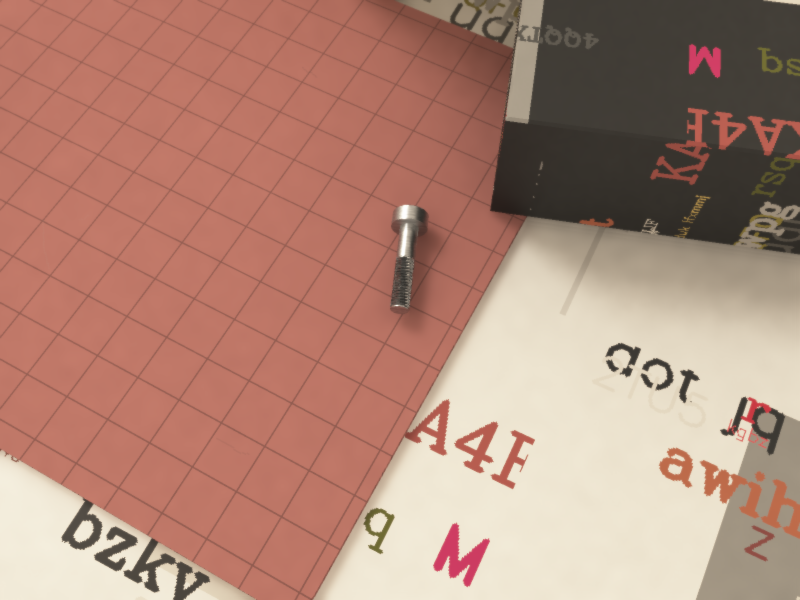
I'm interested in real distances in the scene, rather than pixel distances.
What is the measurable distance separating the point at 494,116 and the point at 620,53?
0.059m

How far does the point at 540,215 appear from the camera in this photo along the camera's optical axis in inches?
11.12

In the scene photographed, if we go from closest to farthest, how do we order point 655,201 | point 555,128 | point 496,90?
point 555,128, point 655,201, point 496,90

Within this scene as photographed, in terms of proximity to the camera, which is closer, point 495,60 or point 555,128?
point 555,128

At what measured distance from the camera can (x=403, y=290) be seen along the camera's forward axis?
0.866 feet

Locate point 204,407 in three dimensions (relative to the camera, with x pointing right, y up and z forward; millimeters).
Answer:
(-57, -31, 257)

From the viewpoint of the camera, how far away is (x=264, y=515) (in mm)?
243

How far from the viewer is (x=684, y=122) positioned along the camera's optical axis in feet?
0.794

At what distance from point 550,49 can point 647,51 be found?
0.028m

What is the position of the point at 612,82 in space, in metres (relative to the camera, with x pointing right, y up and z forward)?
(0.059, 0.061, 0.248)

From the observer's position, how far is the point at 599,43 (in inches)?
10.02

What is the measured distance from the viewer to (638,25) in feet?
0.844

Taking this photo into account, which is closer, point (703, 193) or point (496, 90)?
point (703, 193)

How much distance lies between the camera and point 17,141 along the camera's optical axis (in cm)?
29.8

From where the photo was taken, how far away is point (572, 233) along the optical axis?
28.6 cm

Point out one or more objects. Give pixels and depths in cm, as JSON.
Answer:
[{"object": "bolt", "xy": [408, 234], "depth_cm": 27.2}]

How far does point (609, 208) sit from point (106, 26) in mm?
191

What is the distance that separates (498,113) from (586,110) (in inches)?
2.49
